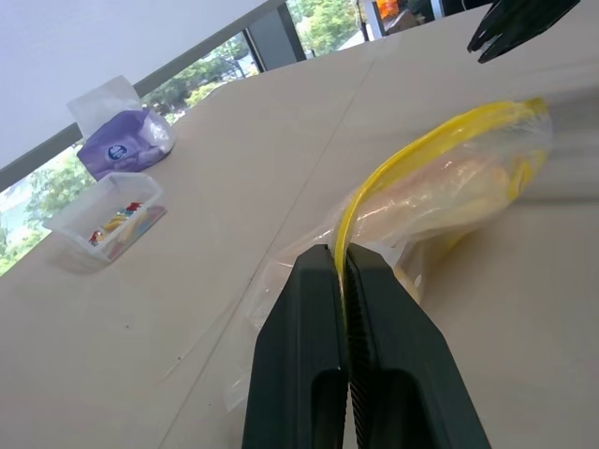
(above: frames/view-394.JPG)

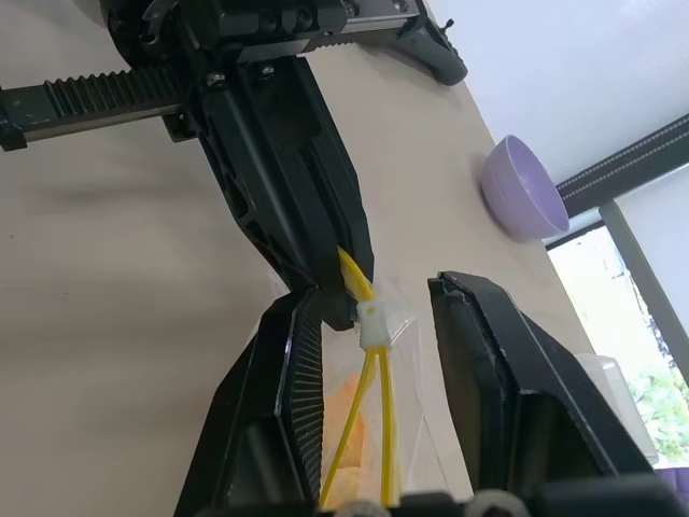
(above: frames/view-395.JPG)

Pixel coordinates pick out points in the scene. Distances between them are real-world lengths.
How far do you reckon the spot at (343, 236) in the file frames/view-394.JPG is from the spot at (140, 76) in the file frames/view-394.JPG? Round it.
Roughly 80 cm.
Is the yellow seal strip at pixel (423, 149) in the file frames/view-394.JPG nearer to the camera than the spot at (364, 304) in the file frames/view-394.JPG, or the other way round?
the spot at (364, 304) in the file frames/view-394.JPG
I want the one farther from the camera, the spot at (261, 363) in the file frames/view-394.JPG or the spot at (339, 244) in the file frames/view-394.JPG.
The farther one is the spot at (339, 244) in the file frames/view-394.JPG.
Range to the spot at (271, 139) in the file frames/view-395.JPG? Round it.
Its depth is about 11 cm.
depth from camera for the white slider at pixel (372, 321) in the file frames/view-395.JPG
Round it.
Looks like 10 cm.
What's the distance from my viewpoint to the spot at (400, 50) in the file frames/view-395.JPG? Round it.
Somewhere near 45 cm.
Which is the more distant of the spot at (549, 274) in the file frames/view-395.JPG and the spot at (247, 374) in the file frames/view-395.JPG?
The more distant is the spot at (549, 274) in the file frames/view-395.JPG.
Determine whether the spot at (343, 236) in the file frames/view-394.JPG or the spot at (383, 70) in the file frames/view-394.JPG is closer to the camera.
Should be the spot at (343, 236) in the file frames/view-394.JPG.
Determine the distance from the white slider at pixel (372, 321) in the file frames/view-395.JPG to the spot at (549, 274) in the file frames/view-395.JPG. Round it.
Somewhere around 51 cm.
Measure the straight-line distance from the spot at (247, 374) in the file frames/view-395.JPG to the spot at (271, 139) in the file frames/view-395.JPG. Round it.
Straight line: 6 cm.
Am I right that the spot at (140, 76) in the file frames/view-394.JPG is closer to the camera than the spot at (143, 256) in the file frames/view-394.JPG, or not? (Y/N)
N
